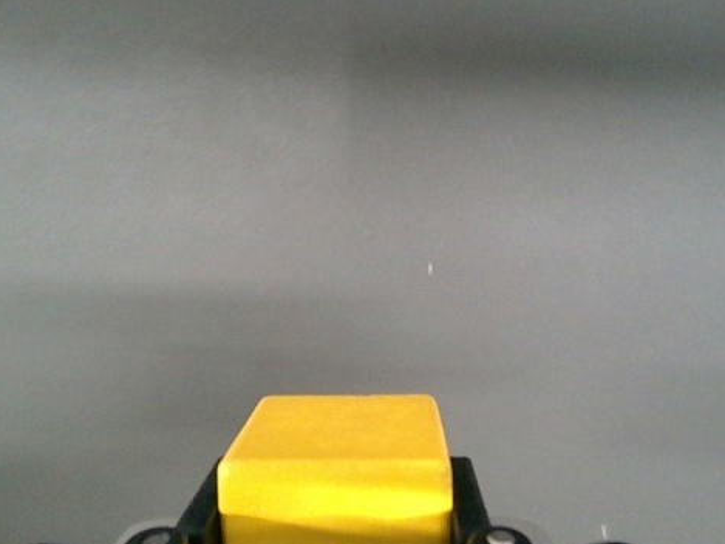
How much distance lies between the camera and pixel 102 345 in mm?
439

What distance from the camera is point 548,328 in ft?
1.34

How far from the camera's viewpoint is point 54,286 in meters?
0.43

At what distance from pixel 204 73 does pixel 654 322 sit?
347 mm

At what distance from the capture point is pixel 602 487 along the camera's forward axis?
42.2cm

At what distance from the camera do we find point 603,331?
0.41m

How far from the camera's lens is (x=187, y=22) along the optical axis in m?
0.40

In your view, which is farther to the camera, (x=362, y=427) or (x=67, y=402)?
(x=67, y=402)

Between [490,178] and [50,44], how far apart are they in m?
0.31

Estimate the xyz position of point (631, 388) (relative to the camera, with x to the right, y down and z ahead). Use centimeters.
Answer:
(18.7, 8.1, 41.0)

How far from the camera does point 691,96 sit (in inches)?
14.95

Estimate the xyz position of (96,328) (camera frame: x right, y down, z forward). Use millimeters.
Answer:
(-194, 41, 437)

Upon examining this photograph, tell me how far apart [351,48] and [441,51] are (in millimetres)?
58

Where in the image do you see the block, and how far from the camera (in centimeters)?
[336,469], 12.8 centimeters

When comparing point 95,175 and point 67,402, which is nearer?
point 95,175

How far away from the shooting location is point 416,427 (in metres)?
0.15

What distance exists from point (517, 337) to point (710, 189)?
158mm

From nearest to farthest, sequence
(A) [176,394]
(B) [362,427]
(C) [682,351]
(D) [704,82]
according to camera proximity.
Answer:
(B) [362,427] < (D) [704,82] < (C) [682,351] < (A) [176,394]
